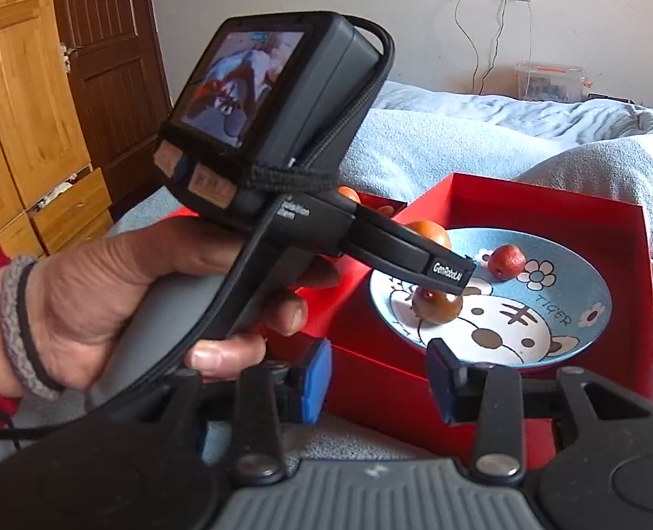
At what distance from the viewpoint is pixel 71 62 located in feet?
5.702

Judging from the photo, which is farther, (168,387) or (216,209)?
(216,209)

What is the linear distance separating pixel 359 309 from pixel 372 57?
0.783ft

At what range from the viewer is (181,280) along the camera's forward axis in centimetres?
15.8

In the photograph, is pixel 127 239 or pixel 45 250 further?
pixel 45 250

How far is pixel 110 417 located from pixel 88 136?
247.8 centimetres

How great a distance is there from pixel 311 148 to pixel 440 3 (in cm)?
208.6

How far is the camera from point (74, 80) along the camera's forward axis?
5.901 feet

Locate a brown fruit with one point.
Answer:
(438, 303)

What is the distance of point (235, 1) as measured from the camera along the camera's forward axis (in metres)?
2.034

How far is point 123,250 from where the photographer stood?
0.499 feet

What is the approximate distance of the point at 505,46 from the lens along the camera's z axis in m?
1.690

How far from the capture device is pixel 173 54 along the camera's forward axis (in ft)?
7.769

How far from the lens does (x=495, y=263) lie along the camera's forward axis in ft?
1.196

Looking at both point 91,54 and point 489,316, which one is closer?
point 489,316

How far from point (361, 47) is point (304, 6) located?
2.264 metres

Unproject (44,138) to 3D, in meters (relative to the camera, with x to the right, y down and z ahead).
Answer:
(-1.152, -0.480, 1.300)

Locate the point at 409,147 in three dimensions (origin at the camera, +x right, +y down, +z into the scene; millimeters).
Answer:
(116, -167, 556)
